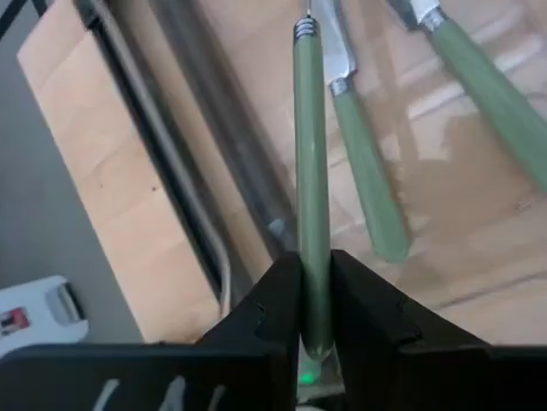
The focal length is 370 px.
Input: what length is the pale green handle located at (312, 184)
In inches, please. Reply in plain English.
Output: Best guess, 3.7 inches.
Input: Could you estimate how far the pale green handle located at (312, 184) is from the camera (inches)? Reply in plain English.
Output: 4.1 inches or so.
